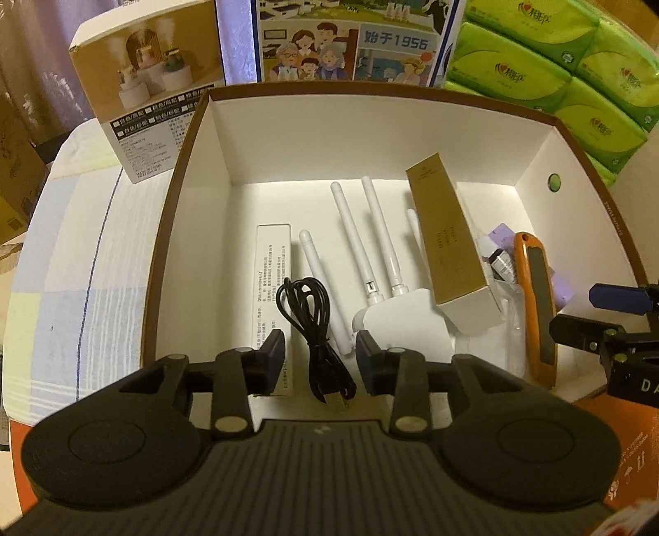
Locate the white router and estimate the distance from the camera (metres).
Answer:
(383, 305), 0.196 metres

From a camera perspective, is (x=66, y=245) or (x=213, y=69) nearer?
(x=213, y=69)

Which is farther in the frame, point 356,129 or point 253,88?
point 356,129

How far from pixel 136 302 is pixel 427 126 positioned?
30.7cm

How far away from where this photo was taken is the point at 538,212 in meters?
0.287

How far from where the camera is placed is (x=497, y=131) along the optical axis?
248mm

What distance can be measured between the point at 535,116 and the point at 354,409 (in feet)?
1.043

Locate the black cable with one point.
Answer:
(313,325)

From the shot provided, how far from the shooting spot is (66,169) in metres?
0.309

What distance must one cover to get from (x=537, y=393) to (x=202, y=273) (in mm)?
195

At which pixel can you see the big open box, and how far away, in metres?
(193, 136), 0.183 metres

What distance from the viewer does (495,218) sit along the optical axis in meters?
0.300

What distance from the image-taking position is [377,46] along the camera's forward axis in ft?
0.947

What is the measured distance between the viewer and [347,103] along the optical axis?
8.79 inches

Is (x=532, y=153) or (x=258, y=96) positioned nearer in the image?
(x=258, y=96)

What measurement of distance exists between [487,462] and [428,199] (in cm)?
21.4

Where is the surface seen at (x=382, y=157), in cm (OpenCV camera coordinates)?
(5.8, -10.1, 28.2)

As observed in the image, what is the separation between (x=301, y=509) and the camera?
3.8cm

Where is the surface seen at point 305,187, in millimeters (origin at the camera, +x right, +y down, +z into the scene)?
(-17, -75, 302)

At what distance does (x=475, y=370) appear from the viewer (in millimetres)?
84
